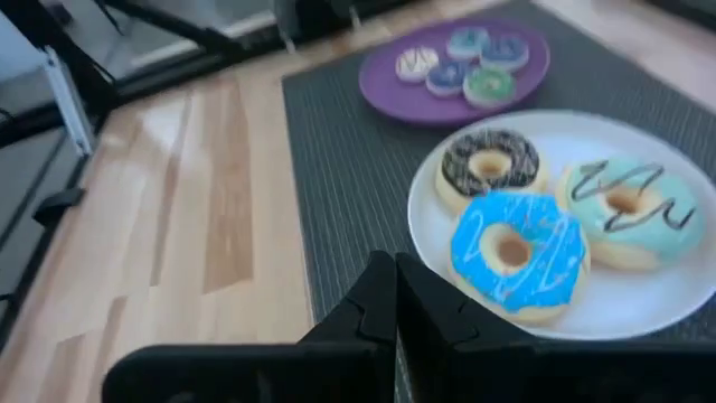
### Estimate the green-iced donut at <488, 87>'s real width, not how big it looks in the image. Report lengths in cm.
Roughly 4.7 centimeters.

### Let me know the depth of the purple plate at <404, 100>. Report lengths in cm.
Roughly 39.4 centimeters.

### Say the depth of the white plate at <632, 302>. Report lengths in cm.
Roughly 20.7 centimeters.

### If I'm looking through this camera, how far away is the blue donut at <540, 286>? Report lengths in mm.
Roughly 205 millimeters.

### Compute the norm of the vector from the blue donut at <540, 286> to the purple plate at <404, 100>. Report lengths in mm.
Roughly 253 millimeters.

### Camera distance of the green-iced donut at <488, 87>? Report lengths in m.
Roughly 0.352 meters.

